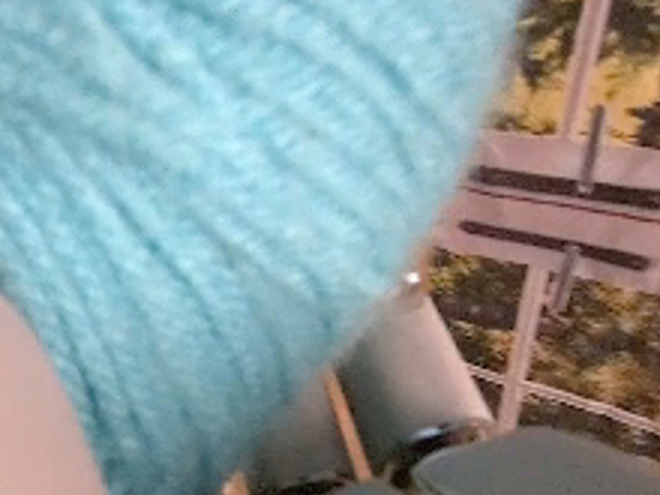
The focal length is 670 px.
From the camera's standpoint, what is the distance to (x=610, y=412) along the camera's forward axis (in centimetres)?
67.0

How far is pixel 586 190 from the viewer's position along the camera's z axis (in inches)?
23.08

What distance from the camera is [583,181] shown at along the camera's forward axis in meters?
0.584

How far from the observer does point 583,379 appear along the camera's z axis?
665 millimetres

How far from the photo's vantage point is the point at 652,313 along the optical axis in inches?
24.09
